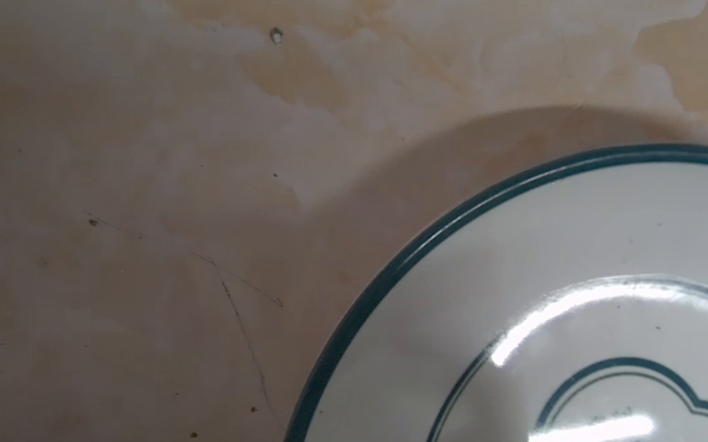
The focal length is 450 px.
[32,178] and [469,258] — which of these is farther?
[32,178]

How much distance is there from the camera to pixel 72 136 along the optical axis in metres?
0.125

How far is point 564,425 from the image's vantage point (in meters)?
0.109

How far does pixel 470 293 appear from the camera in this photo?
4.12 inches

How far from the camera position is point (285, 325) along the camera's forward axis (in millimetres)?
123

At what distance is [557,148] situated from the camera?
121 mm

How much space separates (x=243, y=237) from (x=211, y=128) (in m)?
0.028

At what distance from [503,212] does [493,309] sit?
0.89 inches

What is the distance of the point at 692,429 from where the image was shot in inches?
4.25

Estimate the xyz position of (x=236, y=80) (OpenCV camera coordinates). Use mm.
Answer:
(-30, -33, 124)

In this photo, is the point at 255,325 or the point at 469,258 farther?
the point at 255,325

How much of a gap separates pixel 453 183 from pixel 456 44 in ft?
0.111

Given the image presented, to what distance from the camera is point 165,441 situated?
0.124m

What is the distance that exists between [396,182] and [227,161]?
4.5 cm

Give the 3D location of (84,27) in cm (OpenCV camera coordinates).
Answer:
(-6.7, -4.5, 12.5)

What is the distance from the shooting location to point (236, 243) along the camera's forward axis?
12.4 centimetres

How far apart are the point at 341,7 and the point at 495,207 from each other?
0.064 m

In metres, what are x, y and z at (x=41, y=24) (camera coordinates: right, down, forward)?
(-0.078, -0.045, 0.126)

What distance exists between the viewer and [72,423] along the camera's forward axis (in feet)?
0.411

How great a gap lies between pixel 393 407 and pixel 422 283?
0.030 m
